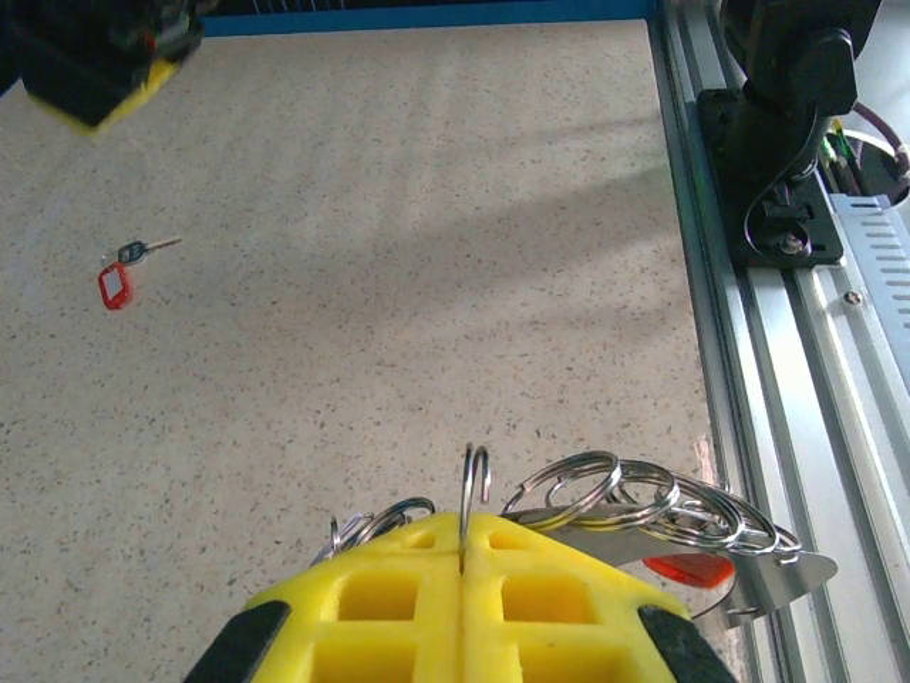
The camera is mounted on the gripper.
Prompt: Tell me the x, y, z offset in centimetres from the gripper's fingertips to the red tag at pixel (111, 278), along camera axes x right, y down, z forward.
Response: (-27.0, -8.3, 33.6)

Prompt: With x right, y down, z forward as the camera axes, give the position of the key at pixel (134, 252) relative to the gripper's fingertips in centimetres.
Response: (-26.0, -10.5, 35.0)

